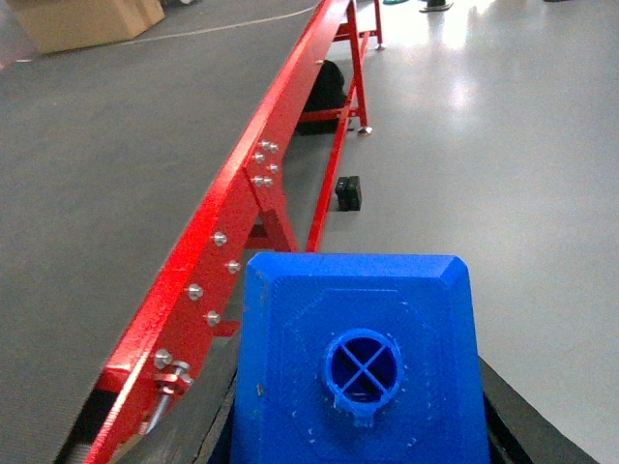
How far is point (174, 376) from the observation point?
386 millimetres

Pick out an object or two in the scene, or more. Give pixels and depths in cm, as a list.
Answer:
- bright blue rectangular plastic block (358, 359): 6.8 cm

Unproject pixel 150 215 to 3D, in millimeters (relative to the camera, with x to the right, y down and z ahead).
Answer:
(-243, -37, 567)

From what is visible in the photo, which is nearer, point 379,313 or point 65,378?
point 379,313

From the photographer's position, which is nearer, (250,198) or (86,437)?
(86,437)

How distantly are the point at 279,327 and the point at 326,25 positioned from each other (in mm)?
1353

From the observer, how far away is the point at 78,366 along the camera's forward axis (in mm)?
390

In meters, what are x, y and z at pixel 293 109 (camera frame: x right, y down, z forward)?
(-0.054, -0.297, 0.881)

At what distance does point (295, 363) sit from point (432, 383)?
0.024 m

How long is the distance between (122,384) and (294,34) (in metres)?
1.030

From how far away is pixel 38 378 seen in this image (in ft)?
1.279

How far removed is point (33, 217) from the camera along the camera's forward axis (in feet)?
2.069

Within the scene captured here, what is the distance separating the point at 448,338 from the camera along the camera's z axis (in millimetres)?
68

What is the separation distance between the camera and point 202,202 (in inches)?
21.95

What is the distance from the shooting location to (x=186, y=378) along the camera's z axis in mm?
406

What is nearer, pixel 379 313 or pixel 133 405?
pixel 379 313

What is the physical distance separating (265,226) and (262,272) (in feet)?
2.401

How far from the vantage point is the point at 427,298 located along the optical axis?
6.8cm
